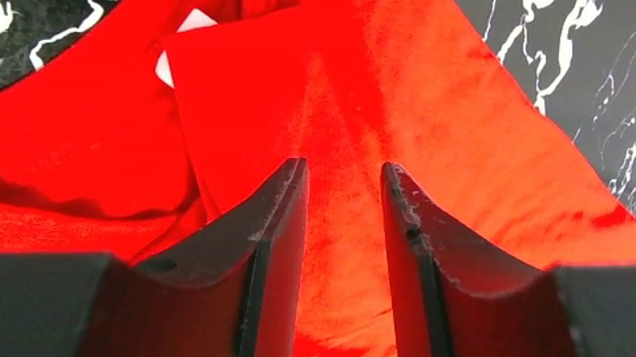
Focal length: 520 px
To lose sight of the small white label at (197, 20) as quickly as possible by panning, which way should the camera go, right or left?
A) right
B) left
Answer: A) right
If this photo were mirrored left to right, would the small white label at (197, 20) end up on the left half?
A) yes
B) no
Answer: B) no
